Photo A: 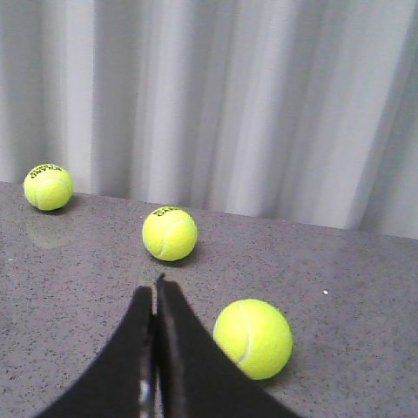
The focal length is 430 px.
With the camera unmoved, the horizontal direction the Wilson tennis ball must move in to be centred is right.
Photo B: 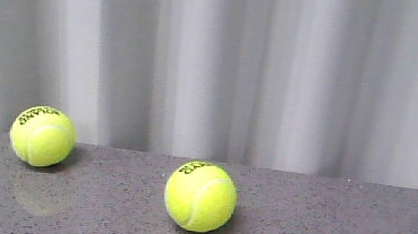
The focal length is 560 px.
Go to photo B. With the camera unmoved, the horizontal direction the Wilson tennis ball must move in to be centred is right.
